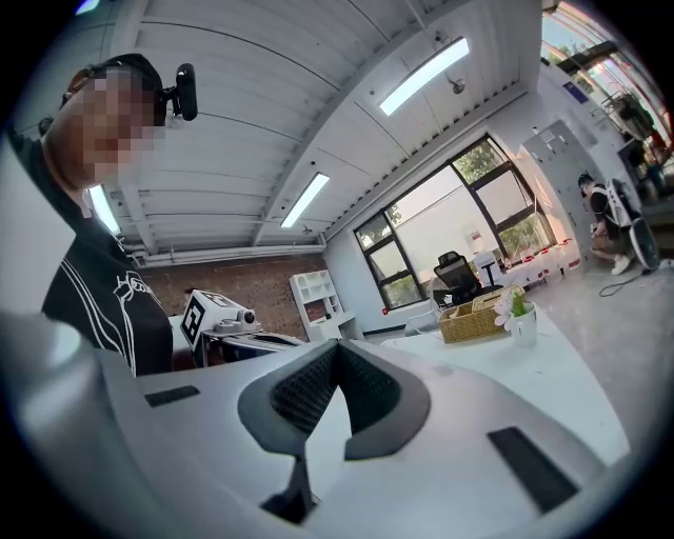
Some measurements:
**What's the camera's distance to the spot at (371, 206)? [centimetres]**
341.8 centimetres

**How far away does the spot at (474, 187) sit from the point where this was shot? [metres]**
2.151 metres

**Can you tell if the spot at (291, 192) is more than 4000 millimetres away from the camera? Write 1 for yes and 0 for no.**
0

